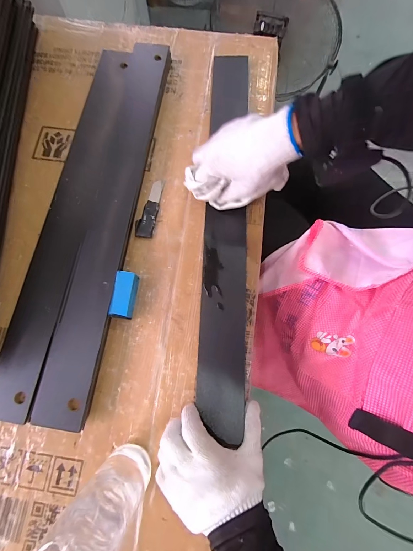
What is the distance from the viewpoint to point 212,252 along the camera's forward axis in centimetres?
35.2

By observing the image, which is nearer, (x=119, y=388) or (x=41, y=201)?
(x=119, y=388)

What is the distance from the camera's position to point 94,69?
444 millimetres

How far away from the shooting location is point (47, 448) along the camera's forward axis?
0.310 metres

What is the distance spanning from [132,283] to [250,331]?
0.172m

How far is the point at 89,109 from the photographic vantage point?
426 mm

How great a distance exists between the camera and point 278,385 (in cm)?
50.3

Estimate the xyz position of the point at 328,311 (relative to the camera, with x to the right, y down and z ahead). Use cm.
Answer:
(19.1, 5.6, 39.2)

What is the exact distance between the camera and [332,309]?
0.393 metres

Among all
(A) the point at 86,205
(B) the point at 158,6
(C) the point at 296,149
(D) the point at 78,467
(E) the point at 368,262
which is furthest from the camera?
(B) the point at 158,6

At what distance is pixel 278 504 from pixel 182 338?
3.200 ft

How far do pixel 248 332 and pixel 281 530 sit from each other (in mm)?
982

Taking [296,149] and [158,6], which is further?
[158,6]

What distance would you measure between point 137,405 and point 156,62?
0.540m

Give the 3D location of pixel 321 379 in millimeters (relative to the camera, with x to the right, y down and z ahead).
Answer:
(177, 160, 385)

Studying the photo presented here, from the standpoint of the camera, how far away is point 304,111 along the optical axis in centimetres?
25.2

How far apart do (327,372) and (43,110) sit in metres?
0.629

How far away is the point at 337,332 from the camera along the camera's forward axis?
38.0 cm

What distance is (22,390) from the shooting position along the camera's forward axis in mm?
318

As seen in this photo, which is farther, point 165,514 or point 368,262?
point 368,262

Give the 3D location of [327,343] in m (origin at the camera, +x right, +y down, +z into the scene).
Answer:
(0.183, 0.103, 0.380)

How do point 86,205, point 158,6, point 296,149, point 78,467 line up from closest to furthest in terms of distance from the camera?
point 296,149 → point 78,467 → point 86,205 → point 158,6

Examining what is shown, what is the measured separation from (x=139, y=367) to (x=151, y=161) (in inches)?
12.40
